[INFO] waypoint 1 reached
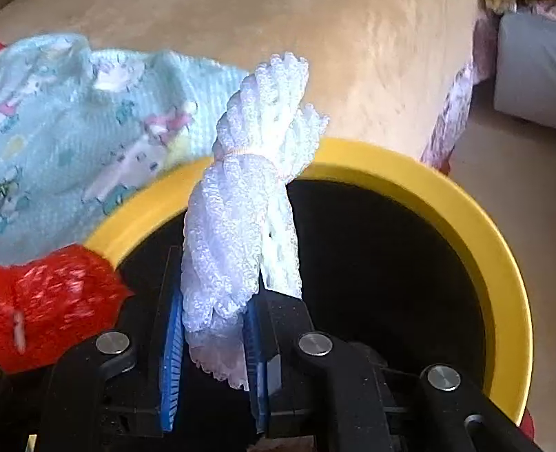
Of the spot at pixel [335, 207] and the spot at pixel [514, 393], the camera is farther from the spot at pixel [335, 207].
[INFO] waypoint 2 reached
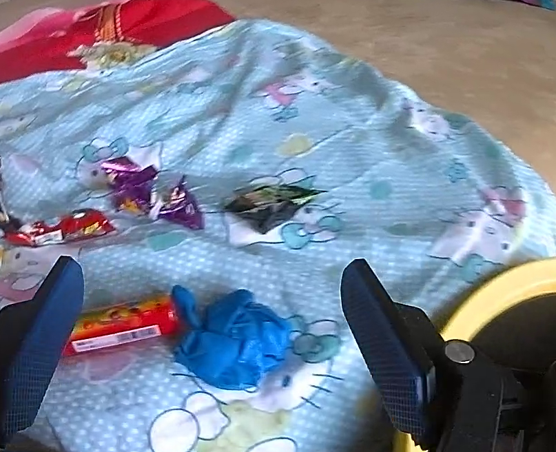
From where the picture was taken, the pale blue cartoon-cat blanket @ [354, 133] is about 420 millimetres away.
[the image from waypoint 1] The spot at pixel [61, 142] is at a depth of 372 millimetres.
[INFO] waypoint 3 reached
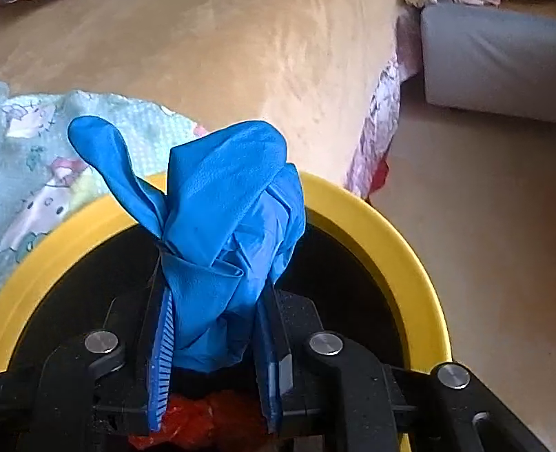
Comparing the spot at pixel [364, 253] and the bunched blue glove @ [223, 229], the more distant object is the spot at pixel [364, 253].
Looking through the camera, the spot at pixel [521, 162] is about 766 millimetres away.
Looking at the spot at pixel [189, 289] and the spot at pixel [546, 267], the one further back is the spot at pixel [546, 267].
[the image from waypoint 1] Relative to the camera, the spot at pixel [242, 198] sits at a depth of 119 millimetres.
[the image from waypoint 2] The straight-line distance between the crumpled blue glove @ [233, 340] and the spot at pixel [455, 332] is 138 millimetres.
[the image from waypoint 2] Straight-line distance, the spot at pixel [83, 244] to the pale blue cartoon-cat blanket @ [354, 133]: 280 millimetres.
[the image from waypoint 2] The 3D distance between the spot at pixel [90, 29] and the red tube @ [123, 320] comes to 657 millimetres.
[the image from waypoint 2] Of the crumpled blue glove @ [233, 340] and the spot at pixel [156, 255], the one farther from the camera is the spot at pixel [156, 255].
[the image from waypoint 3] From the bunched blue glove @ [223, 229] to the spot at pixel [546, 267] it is 722 millimetres.
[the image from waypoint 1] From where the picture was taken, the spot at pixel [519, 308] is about 172 millimetres away.
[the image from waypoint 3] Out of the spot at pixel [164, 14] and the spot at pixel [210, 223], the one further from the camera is the spot at pixel [164, 14].
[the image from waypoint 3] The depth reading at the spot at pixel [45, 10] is 866 millimetres.
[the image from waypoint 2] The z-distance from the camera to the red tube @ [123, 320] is 249 millimetres.
